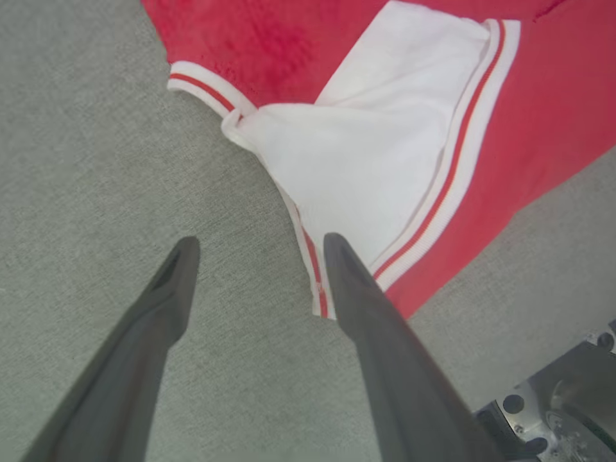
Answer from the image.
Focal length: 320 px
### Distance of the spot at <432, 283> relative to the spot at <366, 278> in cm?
My estimate is 11.0 cm.

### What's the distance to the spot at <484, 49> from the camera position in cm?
Close to 16.7 cm.

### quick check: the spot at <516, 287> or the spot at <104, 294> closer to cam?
The spot at <104, 294> is the nearer one.

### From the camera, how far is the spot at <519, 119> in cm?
17.2 cm, roughly.

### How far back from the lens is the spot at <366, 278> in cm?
It's about 8.6 cm away.

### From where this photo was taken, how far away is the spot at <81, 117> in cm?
Approximately 16.6 cm.

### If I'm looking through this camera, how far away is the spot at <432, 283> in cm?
The camera is 18.1 cm from the spot at <432, 283>.

